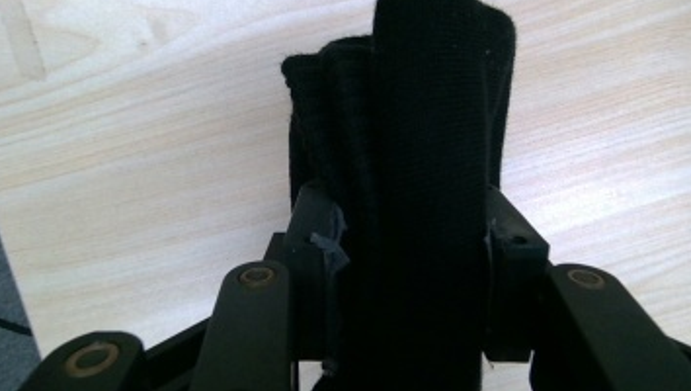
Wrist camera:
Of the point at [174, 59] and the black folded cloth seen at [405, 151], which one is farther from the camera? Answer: The point at [174, 59]
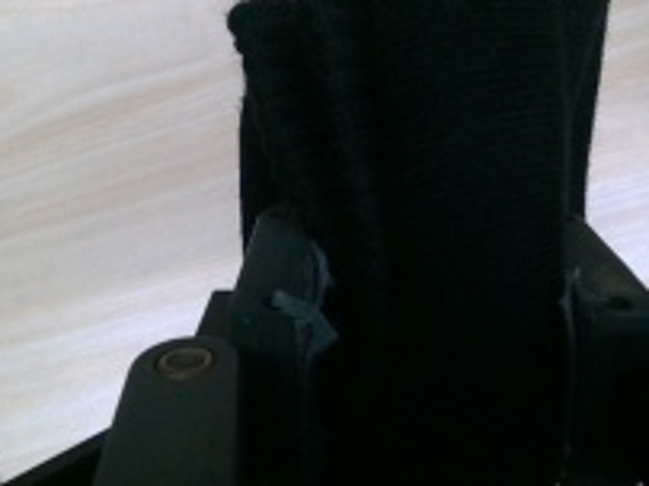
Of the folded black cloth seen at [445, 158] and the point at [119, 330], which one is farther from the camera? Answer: The point at [119, 330]
